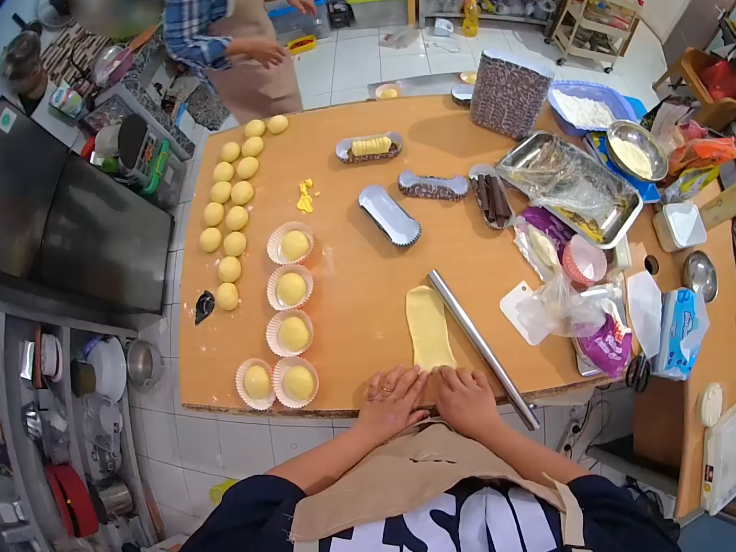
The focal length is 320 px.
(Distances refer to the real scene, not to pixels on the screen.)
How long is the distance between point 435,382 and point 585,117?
0.742m

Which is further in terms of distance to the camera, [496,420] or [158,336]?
[158,336]

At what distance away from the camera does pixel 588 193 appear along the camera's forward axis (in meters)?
0.556

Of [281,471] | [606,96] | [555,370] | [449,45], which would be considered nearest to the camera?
[281,471]

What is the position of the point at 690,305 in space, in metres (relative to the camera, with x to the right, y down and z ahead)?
(0.656, 0.054, 0.408)

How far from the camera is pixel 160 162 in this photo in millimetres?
1433

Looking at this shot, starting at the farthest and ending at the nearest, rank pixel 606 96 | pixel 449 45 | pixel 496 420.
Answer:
pixel 449 45
pixel 606 96
pixel 496 420

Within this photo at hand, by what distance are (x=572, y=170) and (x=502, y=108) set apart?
0.204m

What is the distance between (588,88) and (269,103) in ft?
3.246

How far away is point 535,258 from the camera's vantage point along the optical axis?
0.571 metres

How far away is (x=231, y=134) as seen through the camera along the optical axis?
29.30 inches

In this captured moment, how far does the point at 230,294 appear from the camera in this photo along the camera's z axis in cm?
64.2

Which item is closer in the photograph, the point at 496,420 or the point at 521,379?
the point at 496,420

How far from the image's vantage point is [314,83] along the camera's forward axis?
1.753 metres

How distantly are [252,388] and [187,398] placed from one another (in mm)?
197

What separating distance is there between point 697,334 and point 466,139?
66.4cm

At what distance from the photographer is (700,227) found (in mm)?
449

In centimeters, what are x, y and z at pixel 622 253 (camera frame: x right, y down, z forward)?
(50.3, -5.1, 49.4)

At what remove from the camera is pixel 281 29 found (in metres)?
1.760

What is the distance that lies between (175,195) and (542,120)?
1921mm

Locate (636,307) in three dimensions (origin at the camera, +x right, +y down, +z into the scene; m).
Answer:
(0.562, 0.063, 0.503)

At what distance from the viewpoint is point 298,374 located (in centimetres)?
57.5

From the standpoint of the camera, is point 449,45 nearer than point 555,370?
No
